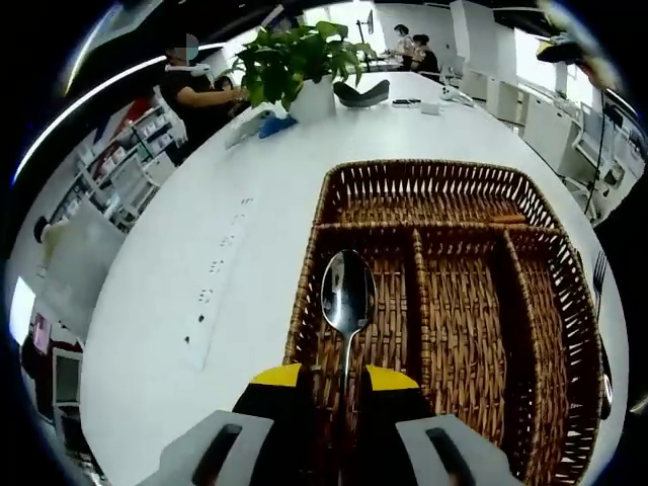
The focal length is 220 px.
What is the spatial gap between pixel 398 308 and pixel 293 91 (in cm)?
51.0

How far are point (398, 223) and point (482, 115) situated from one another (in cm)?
58.6

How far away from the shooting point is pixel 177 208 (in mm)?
406

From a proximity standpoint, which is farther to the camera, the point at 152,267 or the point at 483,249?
the point at 152,267

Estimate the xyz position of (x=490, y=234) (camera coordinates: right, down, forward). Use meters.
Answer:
(0.131, -0.024, 0.145)

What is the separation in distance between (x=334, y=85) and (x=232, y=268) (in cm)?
59.1

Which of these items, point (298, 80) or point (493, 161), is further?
point (298, 80)

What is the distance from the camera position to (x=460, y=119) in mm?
376

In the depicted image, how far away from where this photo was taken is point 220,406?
0.148 metres

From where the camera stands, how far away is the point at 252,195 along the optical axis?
32.7cm

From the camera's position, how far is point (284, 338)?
17.7cm

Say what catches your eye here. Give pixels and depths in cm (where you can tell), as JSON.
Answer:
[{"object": "basket", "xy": [447, 193], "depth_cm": 22.4}, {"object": "polished steel spoon", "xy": [345, 296], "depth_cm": 13.3}, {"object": "white table", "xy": [203, 203], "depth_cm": 37.0}, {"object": "leafy green plant", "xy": [294, 62]}]

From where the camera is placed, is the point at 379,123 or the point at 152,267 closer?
the point at 152,267

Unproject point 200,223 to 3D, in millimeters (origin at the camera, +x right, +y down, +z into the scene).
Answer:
(-243, -71, 325)

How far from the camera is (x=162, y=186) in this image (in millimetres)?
590

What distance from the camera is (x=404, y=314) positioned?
16.0cm

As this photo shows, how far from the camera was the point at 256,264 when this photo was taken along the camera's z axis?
23.6 cm

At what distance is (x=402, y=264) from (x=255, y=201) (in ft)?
0.813
